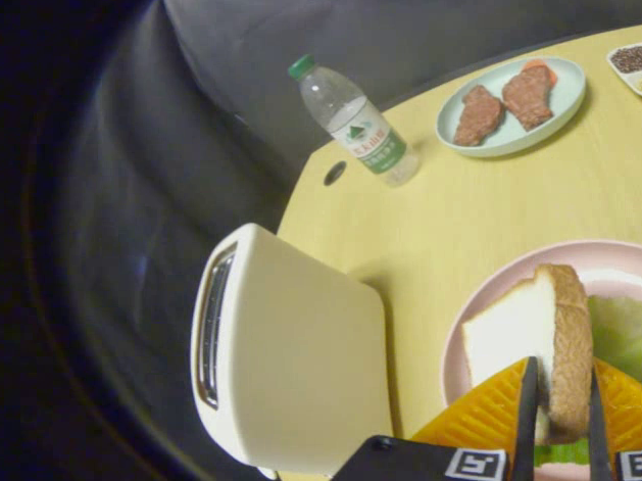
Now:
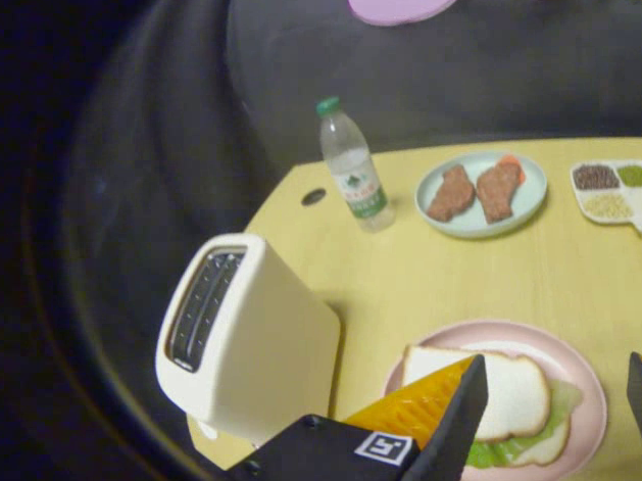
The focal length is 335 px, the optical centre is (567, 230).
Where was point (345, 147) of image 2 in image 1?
[337, 102]
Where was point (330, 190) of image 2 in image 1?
[348, 159]
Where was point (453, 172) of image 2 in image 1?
[473, 93]
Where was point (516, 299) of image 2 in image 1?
[587, 210]
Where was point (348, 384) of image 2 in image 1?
[407, 369]
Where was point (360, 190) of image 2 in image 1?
[368, 140]
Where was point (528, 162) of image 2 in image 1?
[556, 61]
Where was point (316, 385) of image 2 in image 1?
[371, 382]
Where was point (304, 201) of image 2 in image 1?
[326, 181]
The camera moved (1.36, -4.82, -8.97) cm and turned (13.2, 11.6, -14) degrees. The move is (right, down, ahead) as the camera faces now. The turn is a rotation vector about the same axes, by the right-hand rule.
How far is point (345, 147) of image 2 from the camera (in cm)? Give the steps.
Match in image 1: (337, 102)
Lens distortion: too large to triangulate
Estimated depth ≈ 34.8 cm
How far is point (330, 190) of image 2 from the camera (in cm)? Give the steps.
Match in image 1: (348, 159)
Lens distortion: too large to triangulate
Estimated depth ≈ 53.7 cm
